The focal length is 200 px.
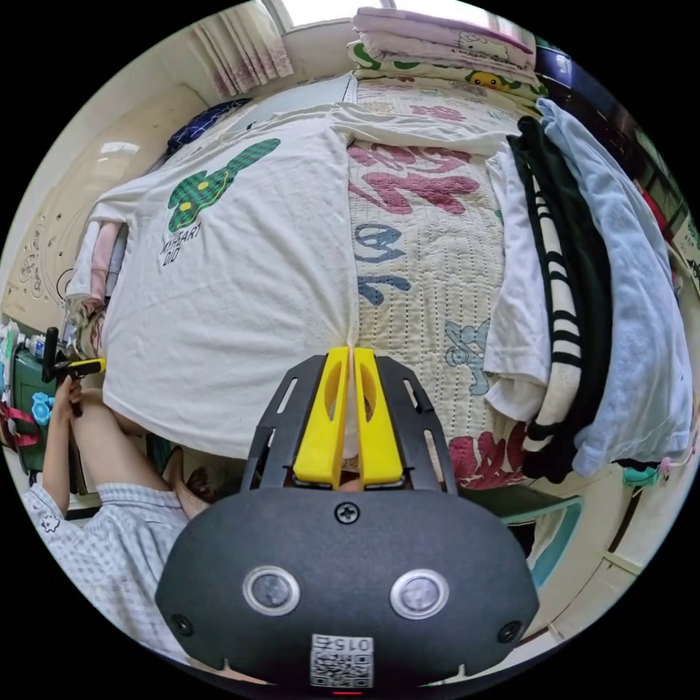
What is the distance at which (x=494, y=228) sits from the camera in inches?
9.67

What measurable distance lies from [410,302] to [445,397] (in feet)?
0.413

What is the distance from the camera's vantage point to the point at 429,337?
0.242m

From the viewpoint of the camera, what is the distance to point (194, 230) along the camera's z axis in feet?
1.065

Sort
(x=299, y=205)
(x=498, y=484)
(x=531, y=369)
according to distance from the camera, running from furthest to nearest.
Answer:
(x=299, y=205), (x=498, y=484), (x=531, y=369)

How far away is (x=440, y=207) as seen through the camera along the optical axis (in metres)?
0.285

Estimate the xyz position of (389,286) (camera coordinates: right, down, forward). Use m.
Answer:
(0.054, -0.089, 0.254)

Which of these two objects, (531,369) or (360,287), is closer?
(531,369)

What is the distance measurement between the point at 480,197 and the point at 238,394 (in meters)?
0.514

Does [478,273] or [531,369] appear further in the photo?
[478,273]

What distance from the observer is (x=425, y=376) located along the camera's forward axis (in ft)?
0.774

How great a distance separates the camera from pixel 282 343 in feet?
0.804

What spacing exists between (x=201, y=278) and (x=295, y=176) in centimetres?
26.4

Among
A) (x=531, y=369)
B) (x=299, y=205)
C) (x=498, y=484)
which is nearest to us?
(x=531, y=369)

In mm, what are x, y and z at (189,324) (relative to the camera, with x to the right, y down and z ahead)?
(-262, -51, 279)

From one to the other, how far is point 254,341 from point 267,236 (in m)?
0.172

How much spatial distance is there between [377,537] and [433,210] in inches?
16.13

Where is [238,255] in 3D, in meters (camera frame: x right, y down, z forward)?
(-0.176, -0.162, 0.283)

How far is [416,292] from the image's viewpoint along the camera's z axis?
0.250 meters

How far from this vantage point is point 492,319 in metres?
0.225

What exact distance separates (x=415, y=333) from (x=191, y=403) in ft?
1.121

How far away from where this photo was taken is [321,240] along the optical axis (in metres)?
0.267

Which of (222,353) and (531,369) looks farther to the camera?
(222,353)
